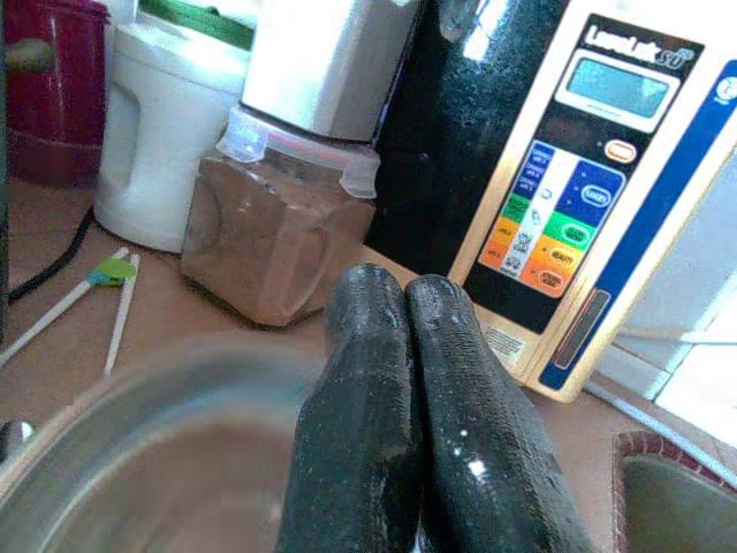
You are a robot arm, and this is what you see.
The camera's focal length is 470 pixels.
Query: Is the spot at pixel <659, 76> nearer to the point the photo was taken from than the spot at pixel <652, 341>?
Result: Yes
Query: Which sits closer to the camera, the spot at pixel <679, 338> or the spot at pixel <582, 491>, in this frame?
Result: The spot at pixel <582, 491>
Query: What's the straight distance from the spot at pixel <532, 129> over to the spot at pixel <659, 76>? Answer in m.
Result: About 0.081 m
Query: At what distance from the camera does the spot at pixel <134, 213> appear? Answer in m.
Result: About 0.370 m
